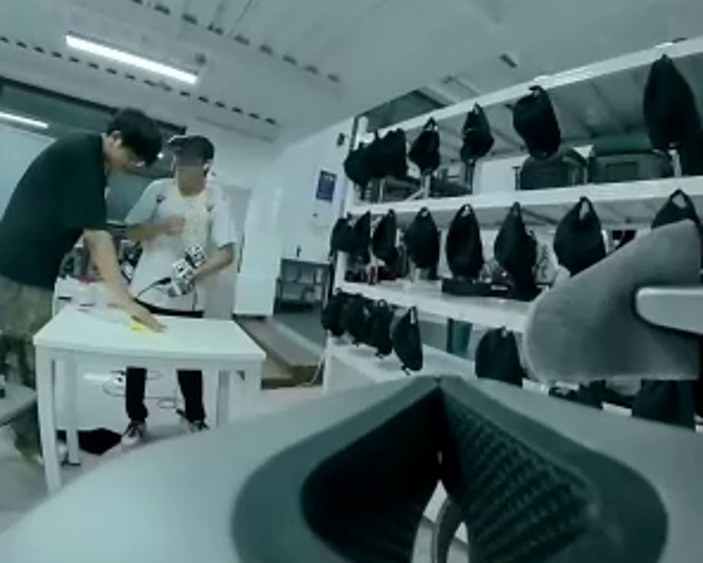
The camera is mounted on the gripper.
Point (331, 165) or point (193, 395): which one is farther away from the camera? point (331, 165)
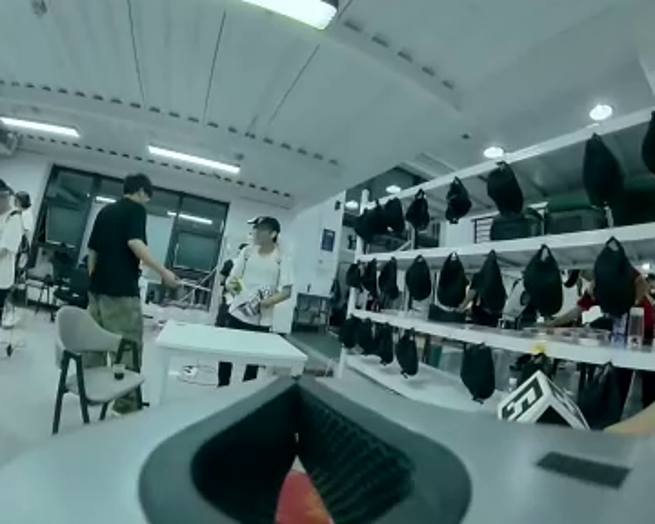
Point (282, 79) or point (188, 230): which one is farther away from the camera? point (188, 230)
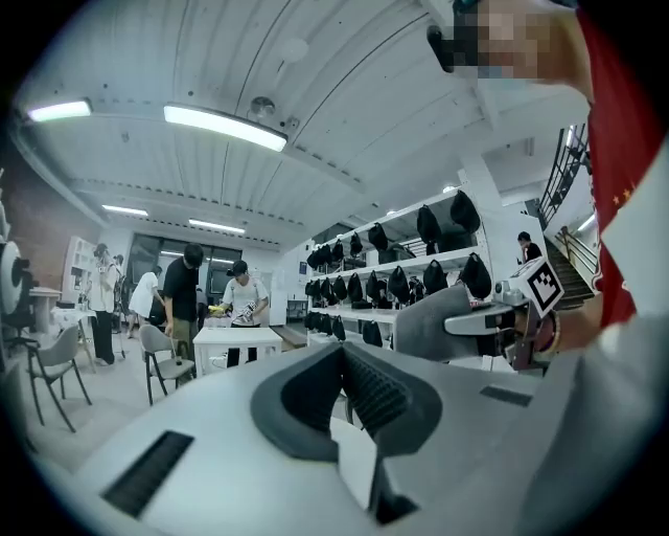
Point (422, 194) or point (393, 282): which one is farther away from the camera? point (422, 194)
